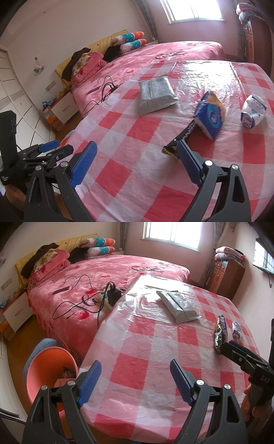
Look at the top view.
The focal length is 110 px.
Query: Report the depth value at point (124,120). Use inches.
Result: 9.9 in.
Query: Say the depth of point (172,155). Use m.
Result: 0.133 m.
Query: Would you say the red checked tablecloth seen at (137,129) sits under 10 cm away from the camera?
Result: No.
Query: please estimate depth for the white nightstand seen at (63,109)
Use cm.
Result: 155.2 cm.
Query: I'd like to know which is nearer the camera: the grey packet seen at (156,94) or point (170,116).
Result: Point (170,116).
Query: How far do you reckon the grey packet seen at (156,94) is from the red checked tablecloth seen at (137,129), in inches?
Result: 3.9 in.
